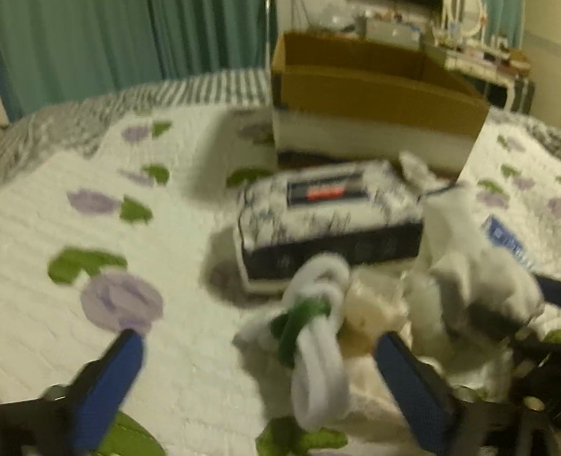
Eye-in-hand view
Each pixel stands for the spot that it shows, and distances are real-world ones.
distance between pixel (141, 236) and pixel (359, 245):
14 centimeters
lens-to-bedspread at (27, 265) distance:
11 centimeters
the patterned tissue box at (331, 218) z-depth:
16 centimeters
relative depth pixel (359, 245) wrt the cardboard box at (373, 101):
-6 centimeters
